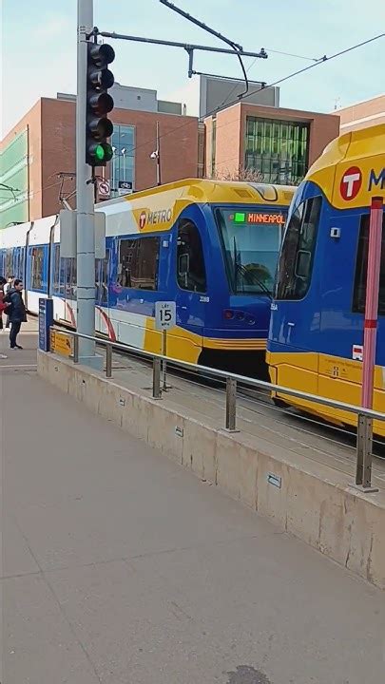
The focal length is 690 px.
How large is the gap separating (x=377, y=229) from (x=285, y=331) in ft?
10.3

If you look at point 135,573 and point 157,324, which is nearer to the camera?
point 135,573

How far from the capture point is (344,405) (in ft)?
14.9

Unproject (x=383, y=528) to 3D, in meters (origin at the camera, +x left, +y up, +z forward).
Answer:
(-1.12, -1.10, 4.07)

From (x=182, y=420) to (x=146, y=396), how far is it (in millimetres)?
1184

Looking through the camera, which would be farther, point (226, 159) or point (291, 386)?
point (226, 159)

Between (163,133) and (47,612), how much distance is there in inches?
3149

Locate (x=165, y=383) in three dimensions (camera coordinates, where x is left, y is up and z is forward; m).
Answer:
(0.34, -0.53, 8.84)

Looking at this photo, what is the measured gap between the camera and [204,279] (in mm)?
10141

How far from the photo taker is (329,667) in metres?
3.35

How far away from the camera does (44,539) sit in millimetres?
4953

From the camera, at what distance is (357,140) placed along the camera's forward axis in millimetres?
6391

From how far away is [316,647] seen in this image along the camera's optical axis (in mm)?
3527

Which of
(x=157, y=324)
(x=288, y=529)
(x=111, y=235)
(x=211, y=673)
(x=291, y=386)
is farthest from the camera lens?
(x=111, y=235)

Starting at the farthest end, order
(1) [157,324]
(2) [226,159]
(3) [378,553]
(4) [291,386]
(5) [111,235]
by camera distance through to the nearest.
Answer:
(2) [226,159] > (5) [111,235] > (1) [157,324] > (4) [291,386] > (3) [378,553]

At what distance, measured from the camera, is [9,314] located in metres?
16.6

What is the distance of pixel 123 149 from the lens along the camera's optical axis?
76.4 metres

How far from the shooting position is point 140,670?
3305 mm

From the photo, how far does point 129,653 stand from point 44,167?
76526 millimetres

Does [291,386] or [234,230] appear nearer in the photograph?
[291,386]

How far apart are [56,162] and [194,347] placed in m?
70.2

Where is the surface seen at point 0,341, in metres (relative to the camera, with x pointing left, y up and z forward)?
(5.15, 0.01, 18.58)

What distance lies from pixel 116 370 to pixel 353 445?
14.4ft
